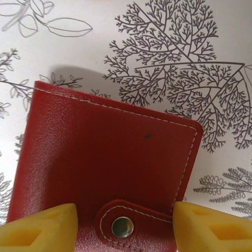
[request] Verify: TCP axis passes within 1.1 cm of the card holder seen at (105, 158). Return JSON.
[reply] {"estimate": false}
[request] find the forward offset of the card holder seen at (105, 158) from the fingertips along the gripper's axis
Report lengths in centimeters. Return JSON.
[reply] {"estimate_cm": 0.8}
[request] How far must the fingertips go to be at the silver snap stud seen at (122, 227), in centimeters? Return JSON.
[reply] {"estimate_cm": 0.6}
